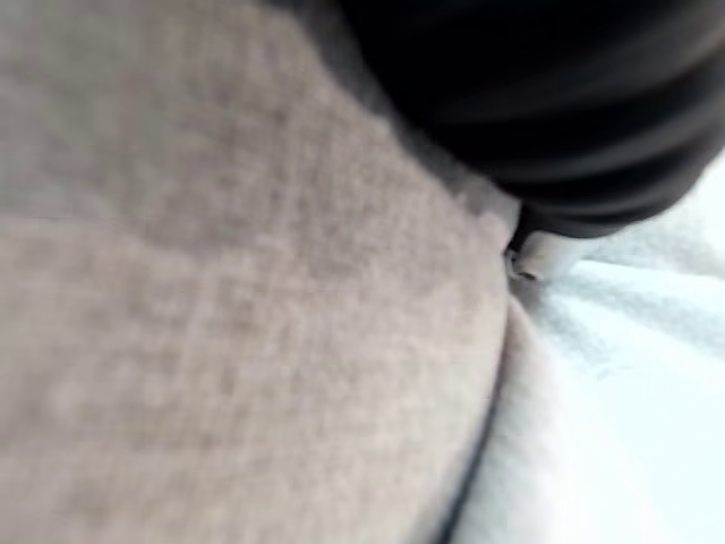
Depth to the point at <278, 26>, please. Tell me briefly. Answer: I'd estimate 66 millimetres.
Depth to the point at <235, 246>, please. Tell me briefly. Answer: I'd estimate 67 millimetres.
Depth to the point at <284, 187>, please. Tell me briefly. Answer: I'd estimate 82 millimetres.
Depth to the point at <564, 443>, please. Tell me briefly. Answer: I'd estimate 86 millimetres.
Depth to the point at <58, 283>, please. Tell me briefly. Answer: I'd estimate 63 millimetres.
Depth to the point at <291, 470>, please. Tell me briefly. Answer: I'd estimate 83 millimetres.
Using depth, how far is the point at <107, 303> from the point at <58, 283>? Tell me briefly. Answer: Close to 10 millimetres.
